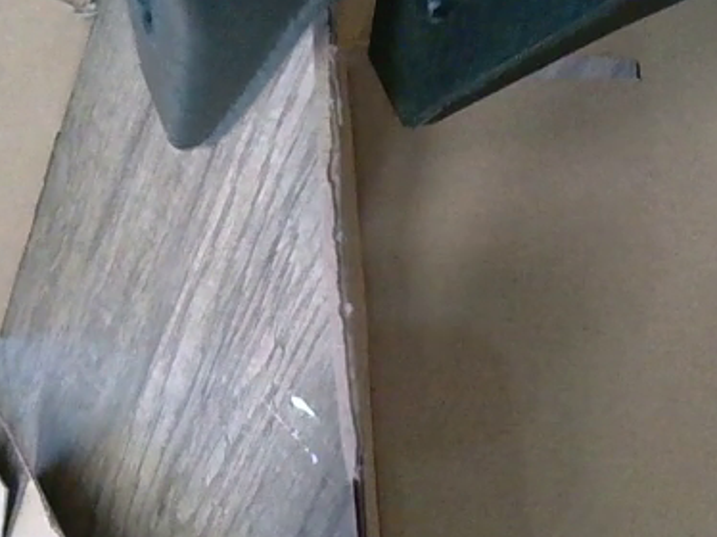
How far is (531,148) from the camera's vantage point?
0.182 meters

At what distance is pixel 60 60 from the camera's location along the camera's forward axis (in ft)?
1.130

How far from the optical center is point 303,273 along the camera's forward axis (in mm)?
248

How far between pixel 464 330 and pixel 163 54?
11.3cm

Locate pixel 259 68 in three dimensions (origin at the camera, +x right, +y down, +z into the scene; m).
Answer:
(-0.009, -0.019, 0.073)

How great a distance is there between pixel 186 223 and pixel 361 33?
6.20 inches

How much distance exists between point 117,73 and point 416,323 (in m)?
0.221

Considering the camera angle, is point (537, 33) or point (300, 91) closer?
point (537, 33)

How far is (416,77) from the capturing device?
0.106m

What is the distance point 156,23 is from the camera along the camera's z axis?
3.00 inches

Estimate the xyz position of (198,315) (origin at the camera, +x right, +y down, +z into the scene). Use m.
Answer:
(-0.060, 0.018, 0.285)

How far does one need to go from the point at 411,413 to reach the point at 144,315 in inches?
6.90

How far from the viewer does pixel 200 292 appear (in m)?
0.285

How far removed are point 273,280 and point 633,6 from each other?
19.0cm

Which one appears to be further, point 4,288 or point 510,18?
point 4,288

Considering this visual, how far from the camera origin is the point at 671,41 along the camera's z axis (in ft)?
0.561

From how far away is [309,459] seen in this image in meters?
0.242

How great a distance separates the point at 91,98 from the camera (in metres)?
0.344

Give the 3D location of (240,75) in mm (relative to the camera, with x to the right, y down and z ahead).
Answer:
(-11, -18, 73)

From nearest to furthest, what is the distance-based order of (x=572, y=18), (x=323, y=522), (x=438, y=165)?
(x=572, y=18), (x=438, y=165), (x=323, y=522)

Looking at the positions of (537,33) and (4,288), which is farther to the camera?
(4,288)

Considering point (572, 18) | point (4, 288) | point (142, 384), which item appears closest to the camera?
point (572, 18)
